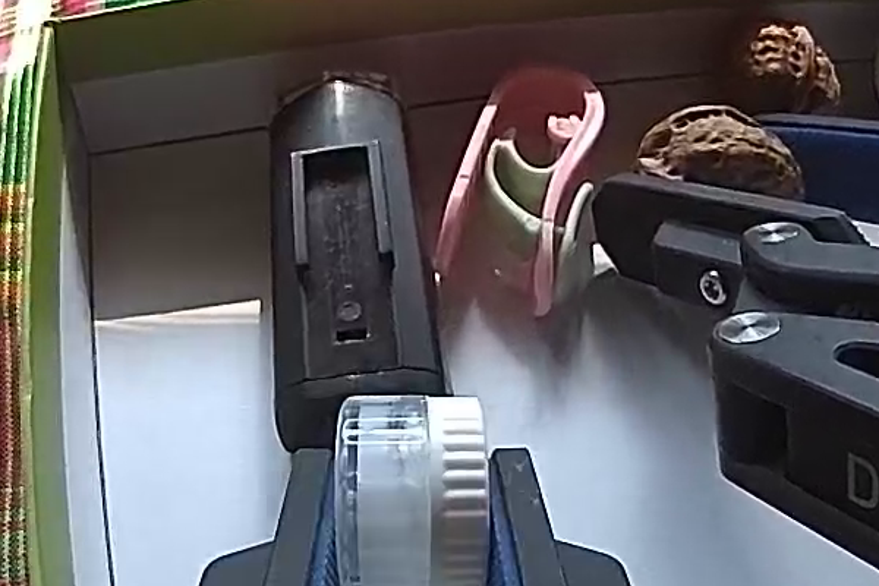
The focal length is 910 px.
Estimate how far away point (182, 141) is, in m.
0.18
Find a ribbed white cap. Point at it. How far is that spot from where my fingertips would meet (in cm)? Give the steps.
Where the fingertips would meet: at (406, 484), depth ≈ 13.1 cm
Ribbed white cap: at (413, 494), depth ≈ 10.6 cm
Forward = object depth - fingertip depth = 10.6 - 13.1 = -2.5 cm
Right of the fingertips ≈ 0.1 cm
Down from the fingertips ≈ -0.5 cm
Total distance = sqrt(forward^2 + right^2 + down^2) = sqrt((-2.5)^2 + 0.1^2 + (-0.5)^2) = 2.6 cm
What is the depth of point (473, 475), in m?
0.11
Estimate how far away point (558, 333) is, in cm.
15.6
